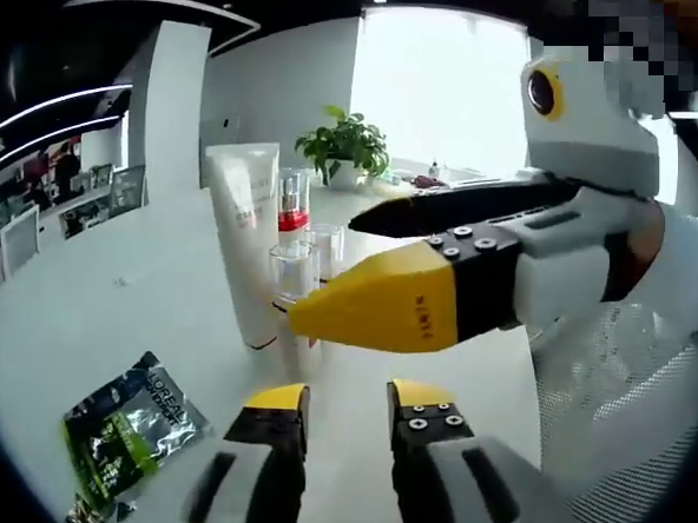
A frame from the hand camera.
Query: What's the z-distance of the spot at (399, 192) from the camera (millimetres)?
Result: About 1026 millimetres.
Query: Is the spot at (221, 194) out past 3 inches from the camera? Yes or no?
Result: Yes.
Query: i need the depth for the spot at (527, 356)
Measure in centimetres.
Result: Estimated at 23.0 centimetres.
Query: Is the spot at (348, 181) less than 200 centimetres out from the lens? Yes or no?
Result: Yes.
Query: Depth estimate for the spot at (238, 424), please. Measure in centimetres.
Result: Close to 7.3 centimetres.
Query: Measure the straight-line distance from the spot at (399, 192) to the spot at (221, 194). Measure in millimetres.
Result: 978 millimetres
